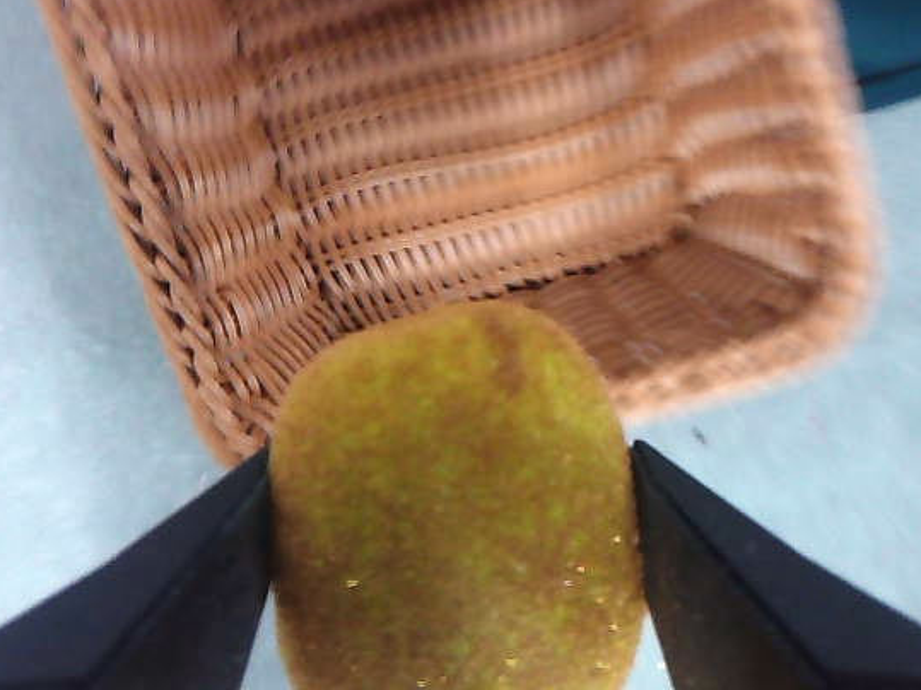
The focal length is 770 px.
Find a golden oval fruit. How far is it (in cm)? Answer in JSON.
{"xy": [458, 501], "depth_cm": 10.1}
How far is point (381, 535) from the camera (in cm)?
10.0
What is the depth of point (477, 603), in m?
0.099
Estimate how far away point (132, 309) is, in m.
0.274
